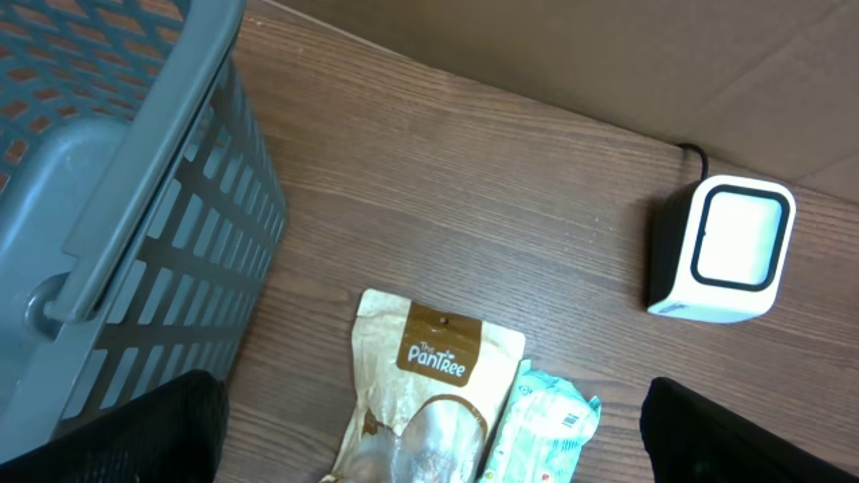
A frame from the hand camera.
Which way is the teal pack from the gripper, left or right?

right

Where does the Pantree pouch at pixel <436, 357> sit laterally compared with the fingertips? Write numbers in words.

right: five millimetres

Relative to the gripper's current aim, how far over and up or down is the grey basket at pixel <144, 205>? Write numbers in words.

left: ninety-eight millimetres, then up: eighteen millimetres

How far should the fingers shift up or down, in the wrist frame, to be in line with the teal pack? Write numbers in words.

down: two hundred twenty-nine millimetres

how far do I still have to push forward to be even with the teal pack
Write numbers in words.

one hundred ninety-seven millimetres

